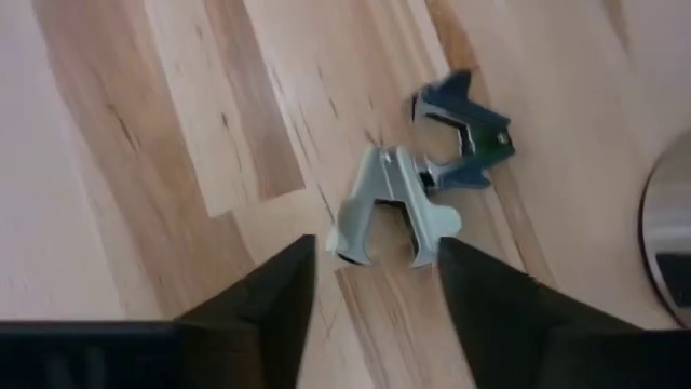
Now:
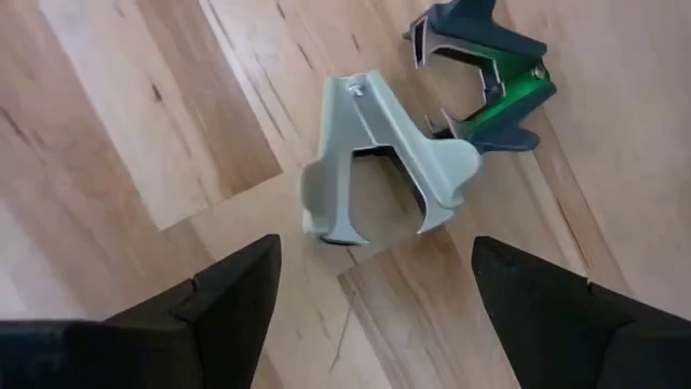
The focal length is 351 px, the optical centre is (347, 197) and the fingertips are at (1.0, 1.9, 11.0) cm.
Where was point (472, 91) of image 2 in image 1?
[450, 144]
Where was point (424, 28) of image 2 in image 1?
[418, 98]
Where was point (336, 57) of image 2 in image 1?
[355, 111]
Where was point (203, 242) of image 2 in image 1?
[239, 229]
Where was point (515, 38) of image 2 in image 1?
[485, 112]
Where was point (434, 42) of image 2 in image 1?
[424, 109]
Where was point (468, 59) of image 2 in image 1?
[449, 123]
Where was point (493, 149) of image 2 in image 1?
[463, 187]
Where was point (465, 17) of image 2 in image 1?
[449, 94]
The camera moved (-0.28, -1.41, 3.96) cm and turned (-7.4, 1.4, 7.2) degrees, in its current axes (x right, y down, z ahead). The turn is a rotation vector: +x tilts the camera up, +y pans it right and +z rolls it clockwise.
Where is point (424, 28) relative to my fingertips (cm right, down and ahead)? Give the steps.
Same point in image 1: (418, 98)
Lens distortion: small
With the camera's turn undone = (418, 98) rotated by (7.4, -1.4, -7.2) degrees = (396, 39)
Disparity in x = 396 − 424 = -28 px
Pixels from centre = 396 − 347 = 49 px
Depth = (focal length × move right − pixels from centre × move ahead) / disparity = (351 × (-0.28) − 49 × 3.96) / (-28) = (-98.28 − 194.04) / (-28) = -292.32 / (-28) = 10.4 cm
Right of the camera = (x − centre x) × depth / focal length = (424 − 347) × 10.4 / 351 = 2.3 cm
Down from the camera = (y − centre y) × depth / focal length = (28 − 197) × 10.4 / 351 = -5.0 cm
From the fingertips = (right, down, depth) − fingertips = (2.3, -5.0, 10.4) − (1.0, 1.9, 11.0) = (1.3, -6.9, -0.6) cm
Between the fingers? no
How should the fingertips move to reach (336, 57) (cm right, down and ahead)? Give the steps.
Same point in image 1: (355, 111)
Lens distortion: small
With the camera's turn undone = (355, 111) rotated by (7.4, -1.4, -7.2) degrees = (332, 61)
Disparity in x = 332 − 336 = -4 px, too small to triangulate
Estimated depth ≈ 12.5 cm
Right of the camera = (x − centre x) × depth / focal length = (336 − 347) × 12.5 / 351 = -0.4 cm
Down from the camera = (y − centre y) × depth / focal length = (57 − 197) × 12.5 / 351 = -5.0 cm
From the fingertips = (right, down, depth) − fingertips = (-0.4, -5.0, 12.5) − (1.0, 1.9, 11.0) = (-1.4, -6.9, 1.5) cm
Between the fingers? no
